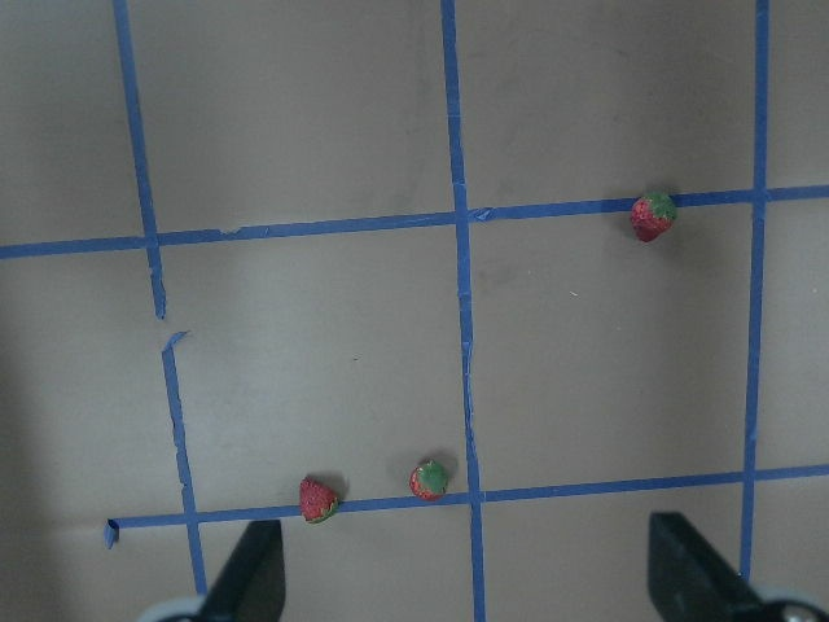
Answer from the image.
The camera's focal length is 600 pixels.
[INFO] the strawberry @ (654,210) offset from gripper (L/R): 16.1 cm right
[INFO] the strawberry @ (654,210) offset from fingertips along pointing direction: 29.9 cm
